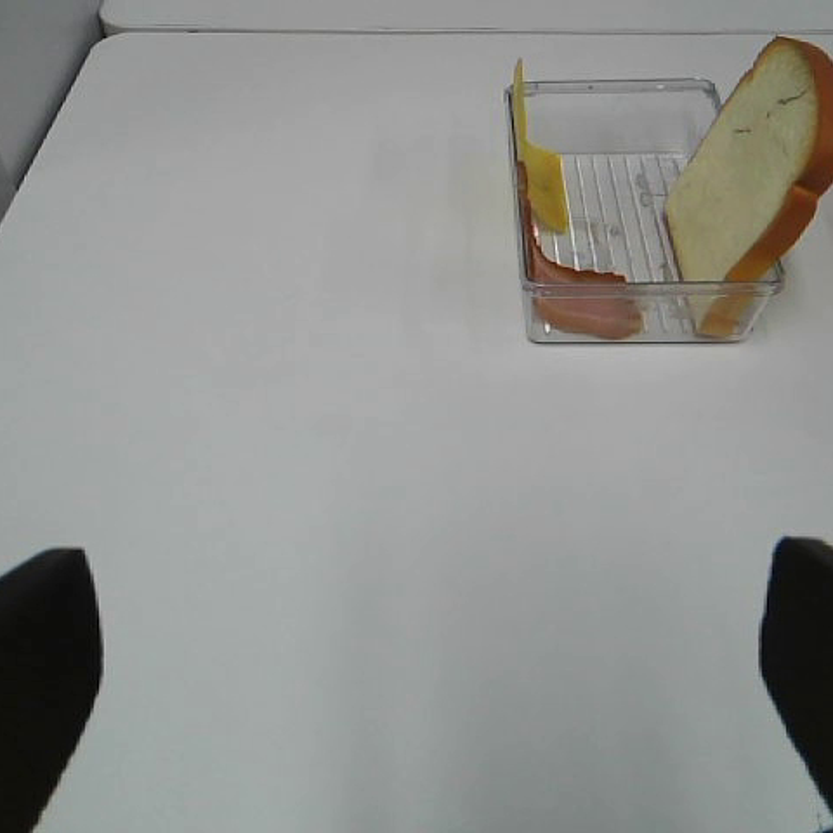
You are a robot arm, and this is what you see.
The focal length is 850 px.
For the fingertips to be even with the bread slice seen at <740, 203>, the arm must advance 0.34 m.
The off-center distance of the bread slice seen at <740, 203> from the gripper centerline is 0.17 m right.
